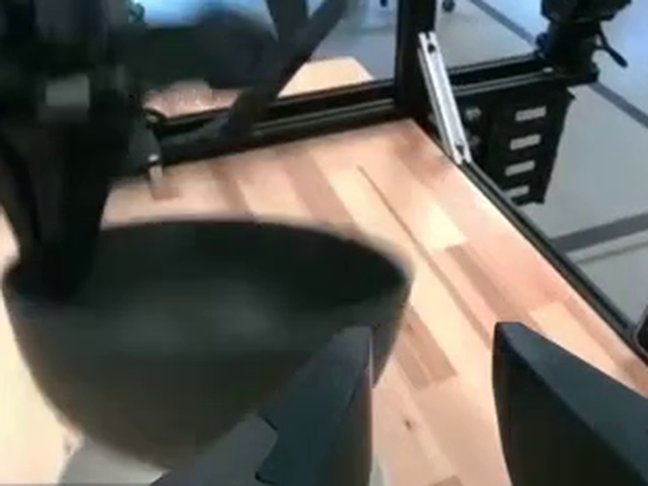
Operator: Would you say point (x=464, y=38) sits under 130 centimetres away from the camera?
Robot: no
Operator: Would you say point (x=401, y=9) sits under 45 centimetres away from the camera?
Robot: no
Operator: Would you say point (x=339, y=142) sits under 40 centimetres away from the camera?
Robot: no
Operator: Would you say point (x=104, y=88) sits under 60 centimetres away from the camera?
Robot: yes
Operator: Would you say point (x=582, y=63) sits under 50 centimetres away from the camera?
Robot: no
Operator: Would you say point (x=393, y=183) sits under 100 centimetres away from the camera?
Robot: yes
